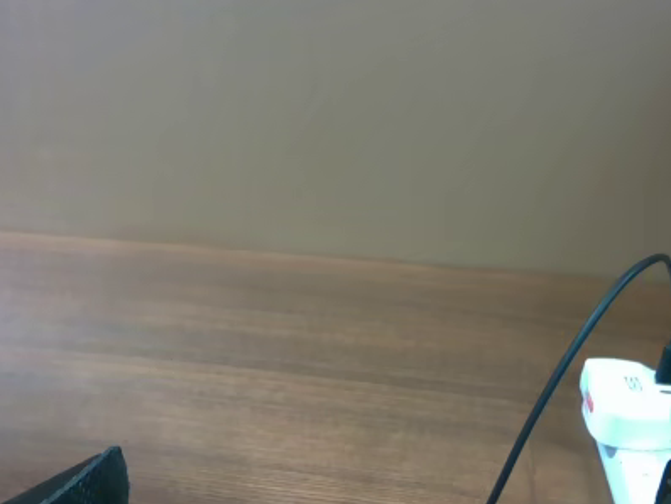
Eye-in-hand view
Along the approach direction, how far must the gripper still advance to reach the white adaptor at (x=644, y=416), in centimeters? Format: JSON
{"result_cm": 19.1}

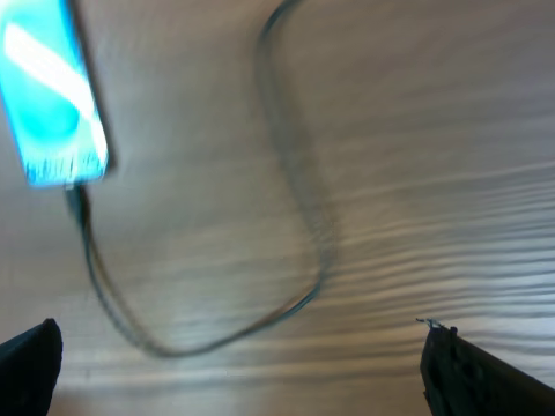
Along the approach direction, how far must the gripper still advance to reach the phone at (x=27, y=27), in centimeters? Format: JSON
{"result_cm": 20.7}

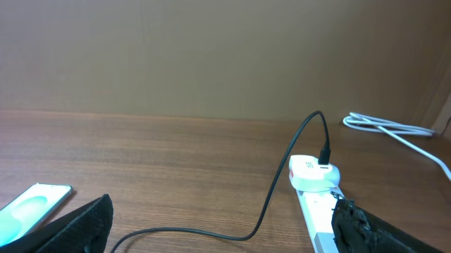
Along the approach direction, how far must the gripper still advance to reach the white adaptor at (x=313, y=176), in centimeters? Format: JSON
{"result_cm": 19.8}

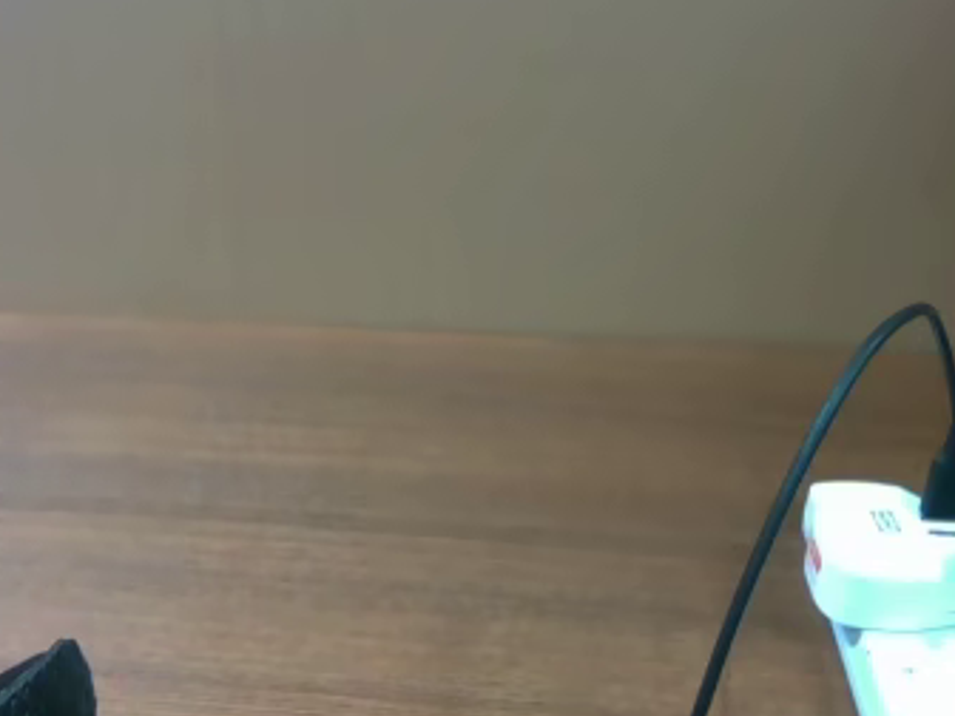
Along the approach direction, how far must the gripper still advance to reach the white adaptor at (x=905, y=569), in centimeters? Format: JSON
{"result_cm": 19.8}

